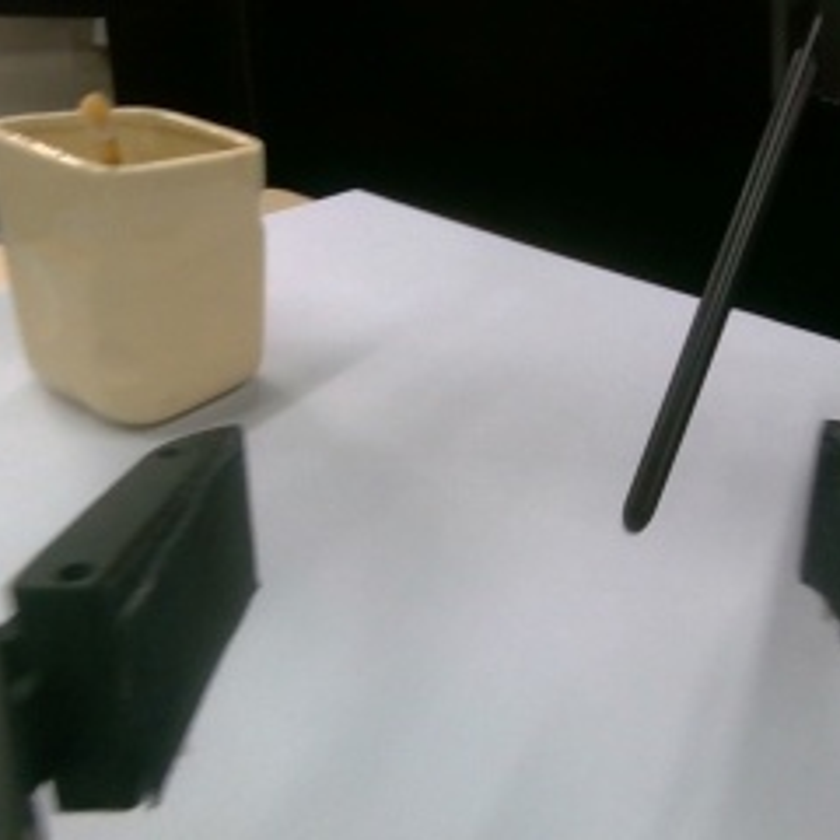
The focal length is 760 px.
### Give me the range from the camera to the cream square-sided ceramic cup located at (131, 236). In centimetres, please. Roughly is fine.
27

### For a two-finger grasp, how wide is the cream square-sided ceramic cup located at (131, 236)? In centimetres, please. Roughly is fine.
10

